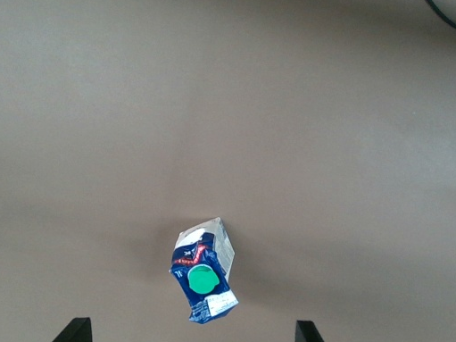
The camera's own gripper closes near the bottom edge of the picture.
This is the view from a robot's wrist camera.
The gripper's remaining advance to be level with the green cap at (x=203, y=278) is 22.2 centimetres.
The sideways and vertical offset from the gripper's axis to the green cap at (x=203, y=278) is 0.6 centimetres left and 5.1 centimetres down.
